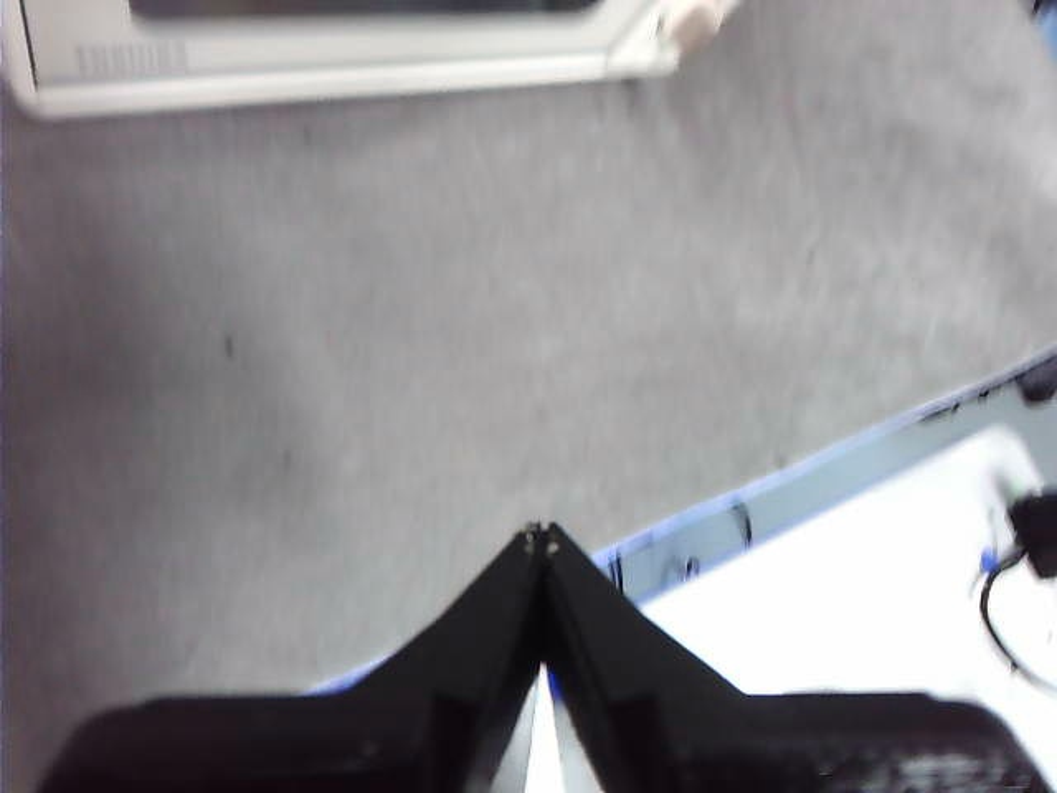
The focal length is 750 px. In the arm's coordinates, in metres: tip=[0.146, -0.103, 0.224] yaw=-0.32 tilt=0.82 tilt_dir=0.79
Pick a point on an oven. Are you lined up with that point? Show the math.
Oven: at (347, 73)
Spot straight below the gripper: (313, 639)
Gap right in the picture ≈ -0.018 m (measured parallel to the ground, though from here the point appears right of the landing spot)
Gap up in the picture ≈ 0.254 m
Picture right, in the arm's axes = (cos(yaw), sin(yaw)) = (cos(-0.32), sin(-0.32)) = (0.949, -0.315)
Picture up, in the arm's axes = (-sin(yaw), cos(yaw)) = (0.315, 0.949)
Move = gap right × picture right + gap up × picture up = -0.018 × (0.949, -0.315) + 0.254 × (0.315, 0.949) = (0.063, 0.247) m
Goal = tip + move = (0.146, -0.103) + (0.063, 0.247) = (0.209, 0.144) m
Length of the move = √(0.063² + 0.247²) = 0.255 m
Lined up (within 0.02 m)? 0.255 ≥ 0.02, so no
